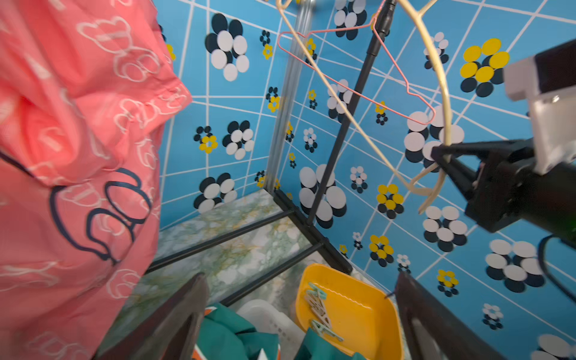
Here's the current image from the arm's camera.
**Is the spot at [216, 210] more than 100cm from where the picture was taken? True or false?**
false

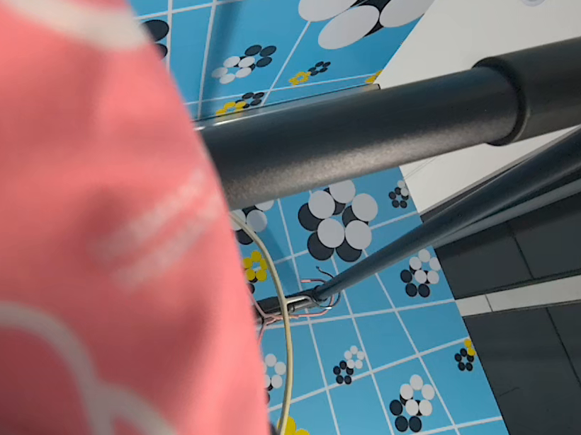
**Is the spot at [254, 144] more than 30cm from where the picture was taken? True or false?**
false

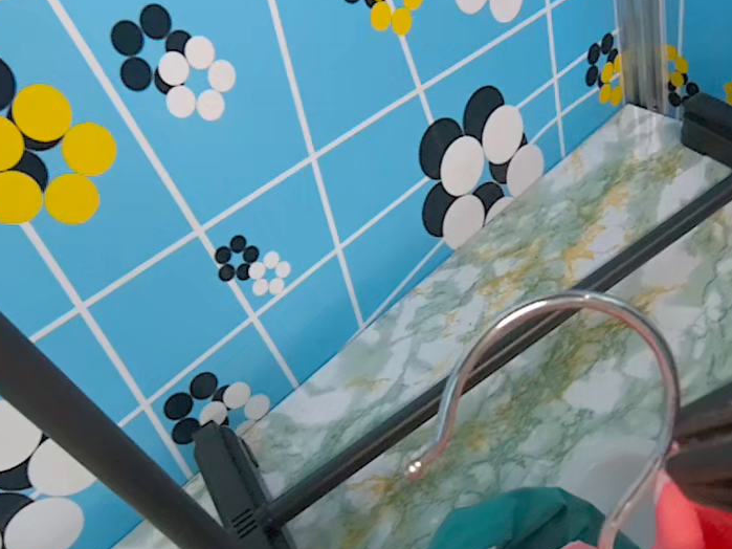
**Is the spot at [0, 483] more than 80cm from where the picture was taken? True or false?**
false

